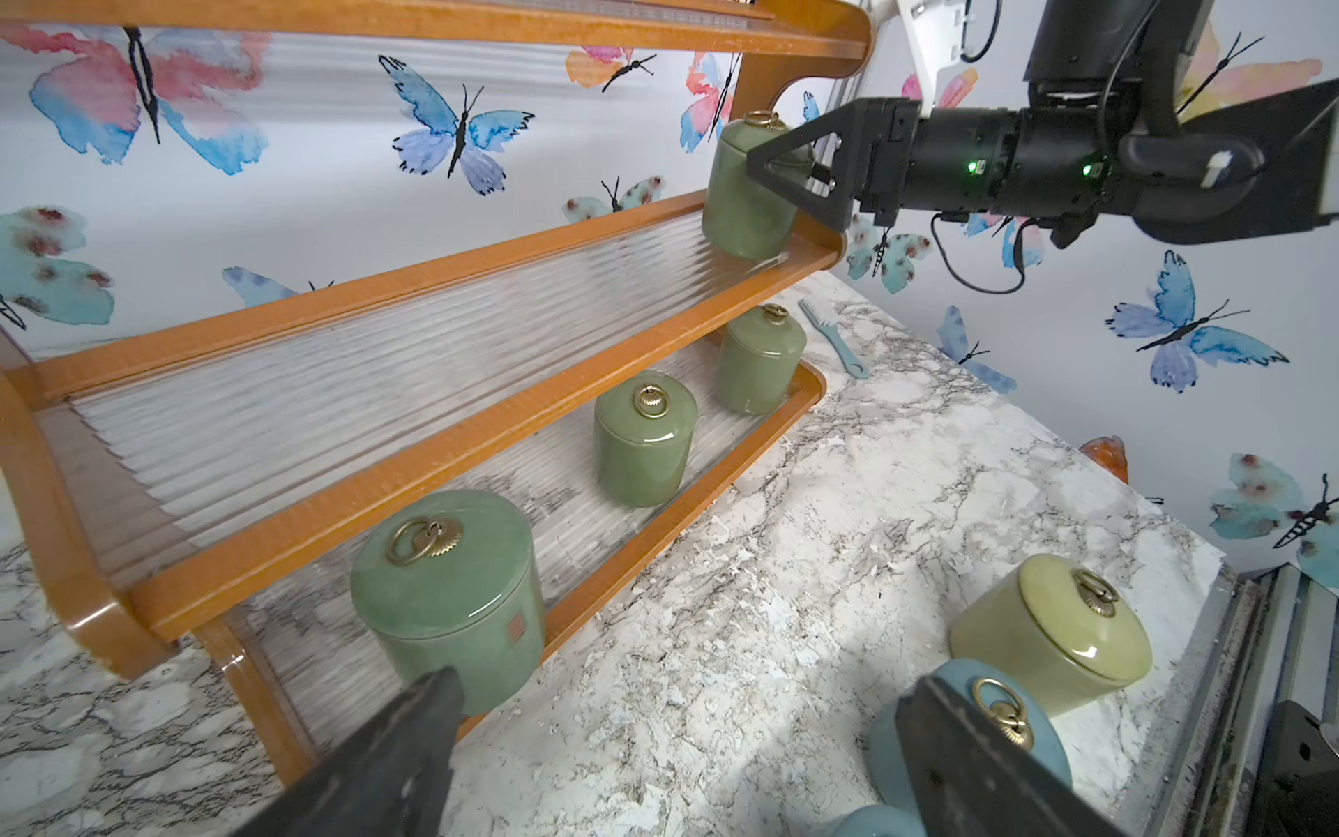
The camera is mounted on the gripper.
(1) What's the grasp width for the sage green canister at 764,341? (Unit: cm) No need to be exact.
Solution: approximately 7cm
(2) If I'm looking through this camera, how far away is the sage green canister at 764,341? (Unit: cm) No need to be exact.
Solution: approximately 42cm
